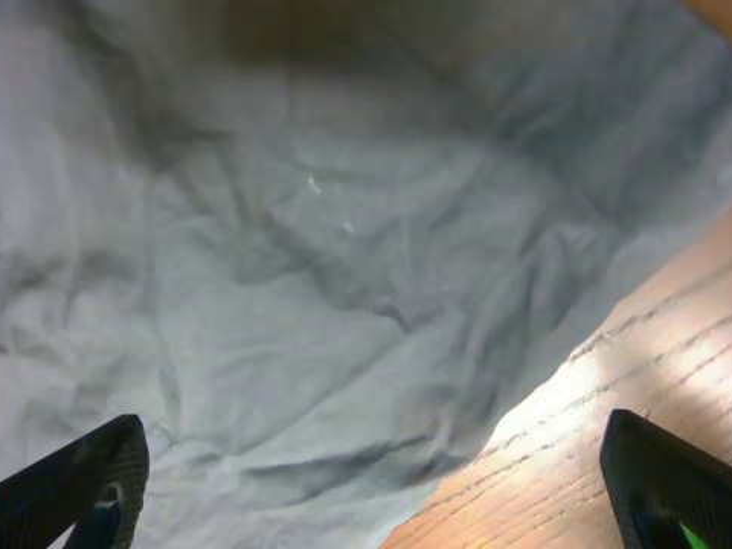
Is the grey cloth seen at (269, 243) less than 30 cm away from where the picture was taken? Yep
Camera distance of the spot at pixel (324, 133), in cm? Approx. 15.5 cm
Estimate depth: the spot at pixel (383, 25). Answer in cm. Approx. 14.0 cm
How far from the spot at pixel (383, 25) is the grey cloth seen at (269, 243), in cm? Approx. 7.9 cm
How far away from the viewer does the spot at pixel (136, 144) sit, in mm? Approx. 169 mm
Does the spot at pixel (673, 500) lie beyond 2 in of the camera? Yep
